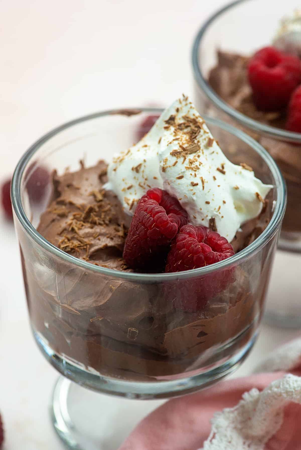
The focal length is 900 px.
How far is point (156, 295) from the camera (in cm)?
26.4
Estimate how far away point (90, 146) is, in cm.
32.9
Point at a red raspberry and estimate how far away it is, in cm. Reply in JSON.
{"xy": [196, 257], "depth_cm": 26.6}
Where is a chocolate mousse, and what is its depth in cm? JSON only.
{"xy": [125, 305], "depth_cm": 26.7}
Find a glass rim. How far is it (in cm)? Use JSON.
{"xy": [148, 276], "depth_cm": 26.0}
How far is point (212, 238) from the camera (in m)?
0.28
